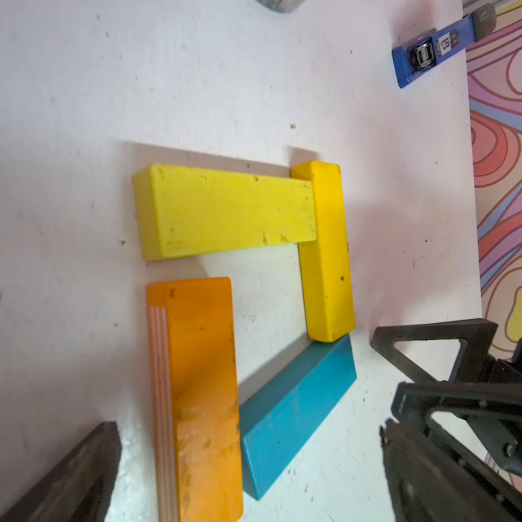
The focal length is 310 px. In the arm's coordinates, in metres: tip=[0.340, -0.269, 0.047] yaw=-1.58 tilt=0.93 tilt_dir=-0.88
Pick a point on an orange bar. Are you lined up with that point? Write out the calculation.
Orange bar: pixel (202, 401)
Going straight down, the gripper lands at: (210, 423)
Offset right in the picture ≈ -0.004 m
Offset up in the picture ≈ 0.007 m
Picture right, in the arm's axes = (cos(yaw), sin(yaw)) = (cos(-1.58), sin(-1.58)) = (-0.009, -1.000)
Picture up, in the arm's axes = (-sin(yaw), cos(yaw)) = (1.000, -0.009)
Move = offset right × picture right + offset up × picture up = -0.004 × (-0.009, -1.000) + 0.007 × (1.000, -0.009) = (0.007, 0.004) m
New position = tip + move = (0.340, -0.269) + (0.007, 0.004) = (0.347, -0.265) m
Distance to move = √(0.007² + 0.004²) = 0.008 m
Lined up (within 0.02 m)? 0.008 < 0.02, so yes
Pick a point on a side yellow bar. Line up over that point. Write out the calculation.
Side yellow bar: pixel (324, 254)
Going straight down, the gripper lands at: (210, 423)
Offset right in the picture ≈ 0.071 m
Offset up in the picture ≈ 0.062 m
Picture right, in the arm's axes = (cos(yaw), sin(yaw)) = (cos(-1.58), sin(-1.58)) = (-0.009, -1.000)
Picture up, in the arm's axes = (-sin(yaw), cos(yaw)) = (1.000, -0.009)
Move = offset right × picture right + offset up × picture up = 0.071 × (-0.009, -1.000) + 0.062 × (1.000, -0.009) = (0.061, -0.072) m
New position = tip + move = (0.340, -0.269) + (0.061, -0.072) = (0.401, -0.341) m
Distance to move = √(0.061² + (-0.072)²) = 0.094 m
Lined up already (within 0.02 m)? 0.094 ≥ 0.02, so no
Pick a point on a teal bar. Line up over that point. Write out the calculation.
Teal bar: pixel (296, 411)
Going straight down, the gripper lands at: (210, 423)
Offset right in the picture ≈ 0.048 m
Offset up in the picture ≈ -0.009 m, ignoring height (the point only appears above the landing spot because of the viewpoint)
Picture right, in the arm's axes = (cos(yaw), sin(yaw)) = (cos(-1.58), sin(-1.58)) = (-0.009, -1.000)
Picture up, in the arm's axes = (-sin(yaw), cos(yaw)) = (1.000, -0.009)
Move = offset right × picture right + offset up × picture up = 0.048 × (-0.009, -1.000) + (-0.009) × (1.000, -0.009) = (-0.009, -0.048) m
New position = tip + move = (0.340, -0.269) + (-0.009, -0.048) = (0.331, -0.317) m
Distance to move = √((-0.009)² + (-0.048)²) = 0.049 m
Lined up already (within 0.02 m)? 0.049 ≥ 0.02, so no
